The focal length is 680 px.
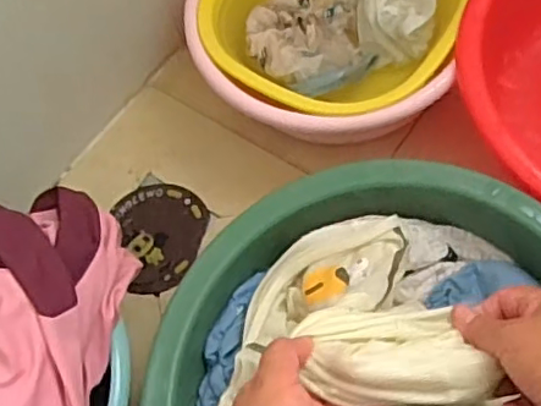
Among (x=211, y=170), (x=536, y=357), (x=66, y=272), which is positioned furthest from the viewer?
(x=211, y=170)

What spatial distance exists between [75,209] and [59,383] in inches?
5.82

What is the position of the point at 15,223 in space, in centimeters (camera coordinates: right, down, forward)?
(-19.4, 1.4, 55.5)

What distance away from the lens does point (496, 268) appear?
0.58 meters

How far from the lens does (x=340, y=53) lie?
705 mm

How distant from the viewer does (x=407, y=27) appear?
0.69 metres

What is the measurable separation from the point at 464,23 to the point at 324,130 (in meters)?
0.17

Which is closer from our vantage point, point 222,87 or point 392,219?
point 392,219

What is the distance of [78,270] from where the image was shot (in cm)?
56.0

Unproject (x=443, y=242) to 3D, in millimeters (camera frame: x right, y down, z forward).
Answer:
(155, 35, 590)

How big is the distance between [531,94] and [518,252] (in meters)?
0.23

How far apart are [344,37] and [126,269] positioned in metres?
0.33

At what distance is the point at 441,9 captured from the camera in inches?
27.76

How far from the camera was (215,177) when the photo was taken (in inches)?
30.46

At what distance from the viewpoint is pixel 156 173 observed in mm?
790

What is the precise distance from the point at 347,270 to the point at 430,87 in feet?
0.69

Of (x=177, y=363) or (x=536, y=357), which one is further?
(x=177, y=363)

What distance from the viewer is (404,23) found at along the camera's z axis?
0.69m

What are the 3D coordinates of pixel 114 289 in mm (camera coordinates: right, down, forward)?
(-124, 69, 574)

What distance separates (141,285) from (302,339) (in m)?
0.33

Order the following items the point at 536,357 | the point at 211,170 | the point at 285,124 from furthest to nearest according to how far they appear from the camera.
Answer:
the point at 211,170 > the point at 285,124 > the point at 536,357

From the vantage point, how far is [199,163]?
0.79 metres

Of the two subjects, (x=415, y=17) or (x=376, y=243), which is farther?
(x=415, y=17)
